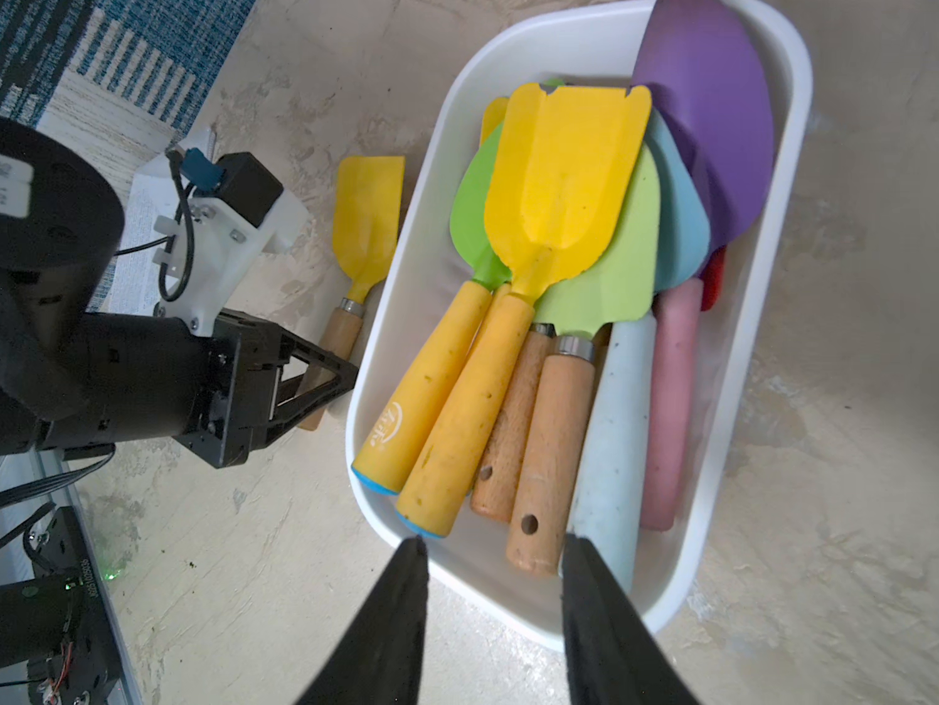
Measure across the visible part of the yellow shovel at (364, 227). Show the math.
True span ≈ 13.6 cm
Edge pixels: (350, 353), (373, 157)
Span in pixels = √((373 - 350)² + (353 - 157)²) = 197 px
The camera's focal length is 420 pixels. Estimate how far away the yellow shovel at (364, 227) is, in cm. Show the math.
Depth = focal length · true span / span in pixels = 420 · 13.6 / 197 = 29.0 cm
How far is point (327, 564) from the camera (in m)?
0.288
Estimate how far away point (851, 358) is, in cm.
18.2
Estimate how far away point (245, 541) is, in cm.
32.8
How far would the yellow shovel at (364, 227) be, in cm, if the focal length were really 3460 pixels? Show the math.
Depth = focal length · true span / span in pixels = 3460 · 13.6 / 197 = 238.9 cm
